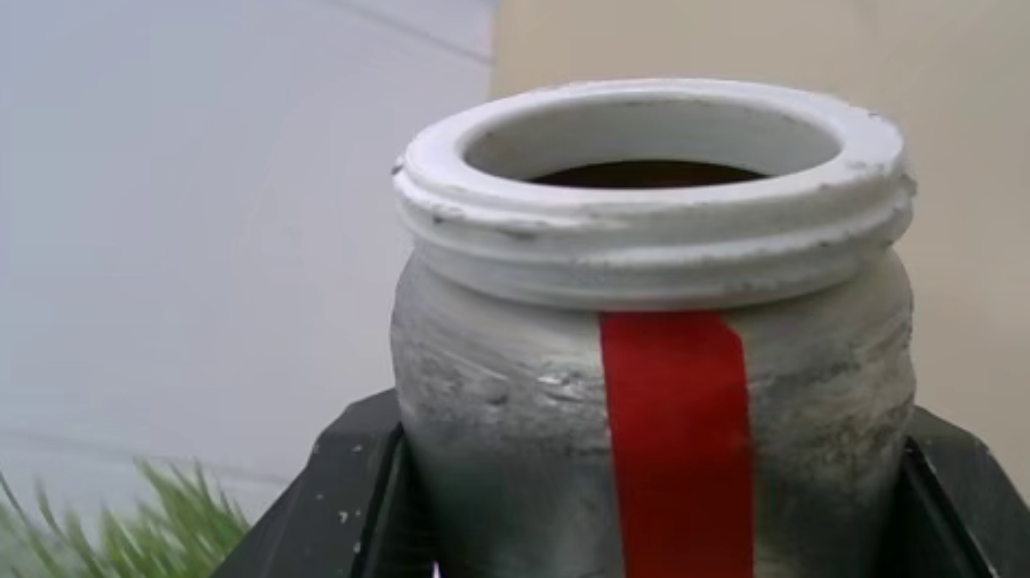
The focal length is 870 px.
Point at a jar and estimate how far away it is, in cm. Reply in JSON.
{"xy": [655, 485], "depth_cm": 6.2}
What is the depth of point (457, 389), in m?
0.066
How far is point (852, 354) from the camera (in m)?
0.063
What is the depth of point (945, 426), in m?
0.079
